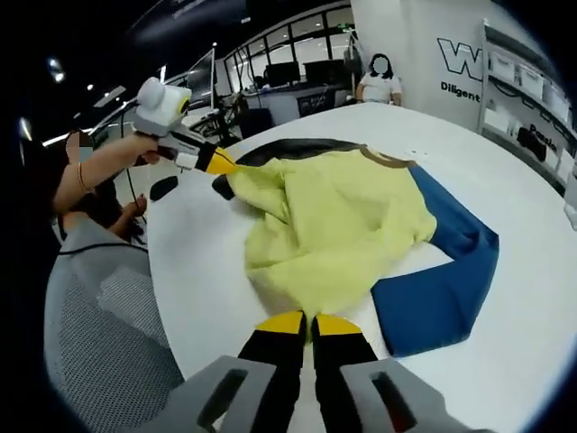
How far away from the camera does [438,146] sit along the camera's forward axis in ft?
1.318

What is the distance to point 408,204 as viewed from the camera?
0.818ft

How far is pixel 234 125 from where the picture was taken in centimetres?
342.4

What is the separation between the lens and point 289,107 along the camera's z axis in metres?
1.869

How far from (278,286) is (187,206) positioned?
325 millimetres

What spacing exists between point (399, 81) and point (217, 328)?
2.413 meters

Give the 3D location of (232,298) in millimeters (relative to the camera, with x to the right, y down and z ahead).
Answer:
(-78, 83, 201)

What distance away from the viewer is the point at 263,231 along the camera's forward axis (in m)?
0.254

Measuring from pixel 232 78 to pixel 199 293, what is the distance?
6.679 metres

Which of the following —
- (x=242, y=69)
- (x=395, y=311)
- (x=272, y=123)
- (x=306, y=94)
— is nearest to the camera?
(x=395, y=311)

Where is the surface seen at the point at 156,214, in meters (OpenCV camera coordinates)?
(-0.344, -0.031, 0.363)

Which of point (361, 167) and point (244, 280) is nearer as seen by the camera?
point (244, 280)

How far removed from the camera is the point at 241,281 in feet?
0.704

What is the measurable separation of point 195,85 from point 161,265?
73.4cm

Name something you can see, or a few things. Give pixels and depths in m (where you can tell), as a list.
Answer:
- grey mesh chair [108,316]
- garment [334,225]
- blue template [442,280]: 0.166 m

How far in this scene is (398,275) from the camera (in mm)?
184

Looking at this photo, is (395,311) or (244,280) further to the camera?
(244,280)

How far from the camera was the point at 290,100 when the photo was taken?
5.880 feet
